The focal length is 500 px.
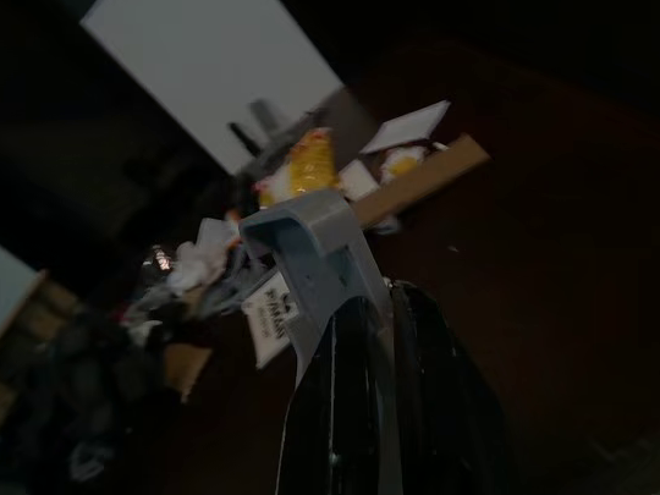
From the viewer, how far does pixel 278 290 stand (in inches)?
17.17

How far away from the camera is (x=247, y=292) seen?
1.540ft

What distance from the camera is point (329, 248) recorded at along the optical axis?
10.3cm

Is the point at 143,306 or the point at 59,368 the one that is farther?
the point at 143,306

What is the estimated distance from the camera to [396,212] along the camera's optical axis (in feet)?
1.246

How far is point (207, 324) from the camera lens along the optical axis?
0.490 m

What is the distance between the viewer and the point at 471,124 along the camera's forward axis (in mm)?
410

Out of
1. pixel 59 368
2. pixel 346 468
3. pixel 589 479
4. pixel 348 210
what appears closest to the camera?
pixel 346 468

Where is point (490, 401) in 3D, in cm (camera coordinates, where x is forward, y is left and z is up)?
(7.6, -2.5, -2.4)

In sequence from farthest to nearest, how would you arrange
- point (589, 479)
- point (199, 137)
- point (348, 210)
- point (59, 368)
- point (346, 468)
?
point (199, 137), point (59, 368), point (589, 479), point (348, 210), point (346, 468)

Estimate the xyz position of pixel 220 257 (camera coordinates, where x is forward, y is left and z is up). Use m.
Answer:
(0.533, 0.117, -0.010)

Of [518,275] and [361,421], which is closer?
[361,421]

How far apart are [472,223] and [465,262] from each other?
3.5cm

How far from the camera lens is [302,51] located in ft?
2.942

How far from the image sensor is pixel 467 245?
302mm

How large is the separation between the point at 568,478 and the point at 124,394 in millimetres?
344

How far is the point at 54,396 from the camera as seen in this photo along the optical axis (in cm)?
41.3

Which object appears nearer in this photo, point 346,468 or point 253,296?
point 346,468

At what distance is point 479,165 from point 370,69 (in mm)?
458

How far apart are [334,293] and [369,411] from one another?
0.053 m

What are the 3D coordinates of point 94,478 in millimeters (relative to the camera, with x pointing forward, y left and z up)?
(413, 193, -190)

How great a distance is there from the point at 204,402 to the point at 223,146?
2.476 ft

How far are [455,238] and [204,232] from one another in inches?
13.67
